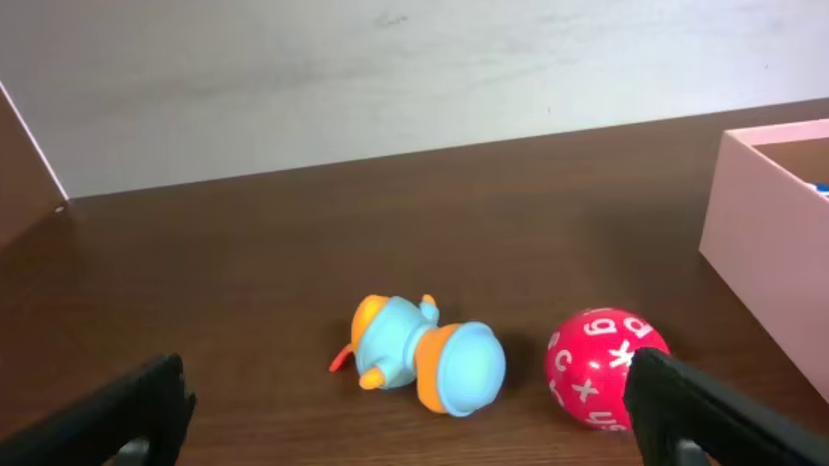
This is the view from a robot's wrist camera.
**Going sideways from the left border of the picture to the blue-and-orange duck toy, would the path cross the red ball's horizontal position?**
No

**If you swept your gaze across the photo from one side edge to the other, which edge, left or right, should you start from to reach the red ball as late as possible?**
Left

